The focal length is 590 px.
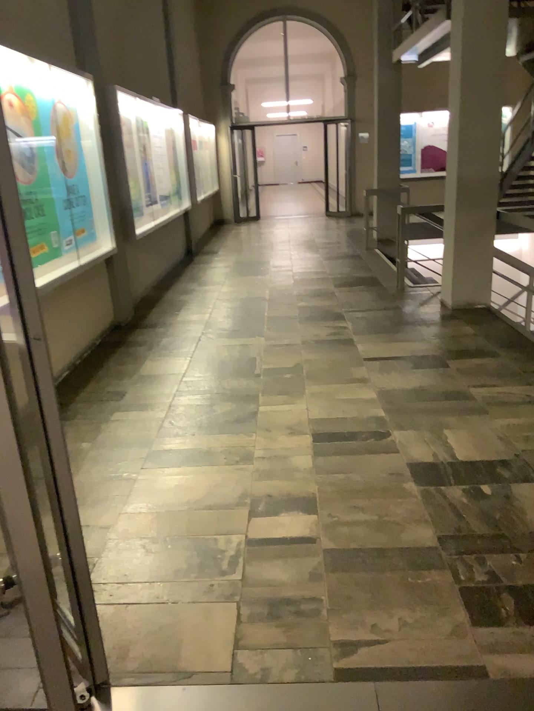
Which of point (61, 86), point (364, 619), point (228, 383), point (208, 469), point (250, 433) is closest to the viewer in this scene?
point (364, 619)

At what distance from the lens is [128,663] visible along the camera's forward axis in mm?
1813

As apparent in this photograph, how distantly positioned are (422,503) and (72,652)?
153 centimetres

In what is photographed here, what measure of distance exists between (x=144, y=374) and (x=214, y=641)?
2708mm

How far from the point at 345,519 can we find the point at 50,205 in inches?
124

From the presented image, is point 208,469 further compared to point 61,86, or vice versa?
point 61,86

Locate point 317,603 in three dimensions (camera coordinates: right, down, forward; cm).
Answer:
(18, 88, 203)

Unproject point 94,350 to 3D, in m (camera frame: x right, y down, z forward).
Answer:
(-1.44, 0.02, 4.97)

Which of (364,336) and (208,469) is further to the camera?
(364,336)

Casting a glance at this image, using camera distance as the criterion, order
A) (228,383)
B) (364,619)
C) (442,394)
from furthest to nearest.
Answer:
(228,383), (442,394), (364,619)

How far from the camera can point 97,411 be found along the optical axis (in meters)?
3.80

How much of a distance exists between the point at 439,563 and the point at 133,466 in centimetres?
159

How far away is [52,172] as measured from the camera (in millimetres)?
4293

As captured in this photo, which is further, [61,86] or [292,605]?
[61,86]

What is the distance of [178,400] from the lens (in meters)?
3.86

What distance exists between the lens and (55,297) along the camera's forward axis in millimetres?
4266

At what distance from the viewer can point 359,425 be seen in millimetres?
3354

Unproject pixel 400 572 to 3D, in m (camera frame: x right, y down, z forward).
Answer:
(0.49, 0.82, 2.15)

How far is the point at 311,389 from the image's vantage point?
3.90 metres

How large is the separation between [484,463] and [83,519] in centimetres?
189

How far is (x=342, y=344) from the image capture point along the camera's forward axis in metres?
4.73

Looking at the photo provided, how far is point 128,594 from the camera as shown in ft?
6.94

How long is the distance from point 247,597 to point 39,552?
87 centimetres
